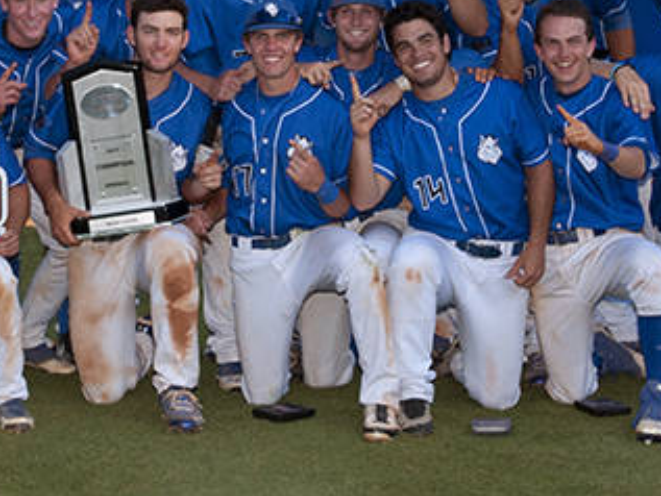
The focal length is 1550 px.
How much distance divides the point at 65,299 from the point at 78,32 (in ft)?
4.82

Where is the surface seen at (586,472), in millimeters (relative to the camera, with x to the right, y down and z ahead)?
(972, 855, 6142)

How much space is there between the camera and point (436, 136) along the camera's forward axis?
6962 mm

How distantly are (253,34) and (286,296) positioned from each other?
1.19 meters

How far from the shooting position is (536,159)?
22.6ft

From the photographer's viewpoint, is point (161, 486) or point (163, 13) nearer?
point (161, 486)

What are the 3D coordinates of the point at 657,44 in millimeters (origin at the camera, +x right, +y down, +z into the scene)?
(1730, -1086, 8453)

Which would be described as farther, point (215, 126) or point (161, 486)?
point (215, 126)

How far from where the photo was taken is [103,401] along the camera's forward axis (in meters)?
7.10

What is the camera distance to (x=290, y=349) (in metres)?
7.52

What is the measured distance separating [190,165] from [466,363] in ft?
5.12

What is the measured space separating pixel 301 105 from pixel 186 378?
133cm

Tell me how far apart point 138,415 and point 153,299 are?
1.75 feet

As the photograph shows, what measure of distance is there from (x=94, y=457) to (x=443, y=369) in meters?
2.11

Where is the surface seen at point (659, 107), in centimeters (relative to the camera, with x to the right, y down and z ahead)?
(147, -64, 716)

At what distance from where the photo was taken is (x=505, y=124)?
6899 mm

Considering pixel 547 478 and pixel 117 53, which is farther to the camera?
pixel 117 53

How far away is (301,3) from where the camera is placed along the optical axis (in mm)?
7874

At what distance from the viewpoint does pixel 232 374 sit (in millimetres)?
7444

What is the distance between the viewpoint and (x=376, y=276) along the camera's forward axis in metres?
6.80

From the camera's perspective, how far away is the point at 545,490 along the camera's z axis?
590 centimetres
